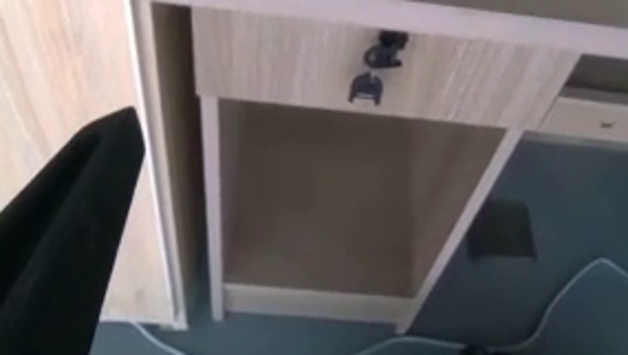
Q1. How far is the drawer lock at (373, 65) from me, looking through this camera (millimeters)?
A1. approximately 517 mm

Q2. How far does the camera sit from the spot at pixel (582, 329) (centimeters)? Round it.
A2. approximately 111 cm

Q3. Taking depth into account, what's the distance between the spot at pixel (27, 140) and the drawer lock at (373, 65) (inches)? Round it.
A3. approximately 12 in

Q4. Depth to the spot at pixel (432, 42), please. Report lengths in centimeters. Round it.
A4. approximately 52 cm

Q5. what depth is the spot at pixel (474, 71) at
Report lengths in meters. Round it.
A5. approximately 0.55 m

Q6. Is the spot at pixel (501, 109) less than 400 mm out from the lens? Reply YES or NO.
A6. NO

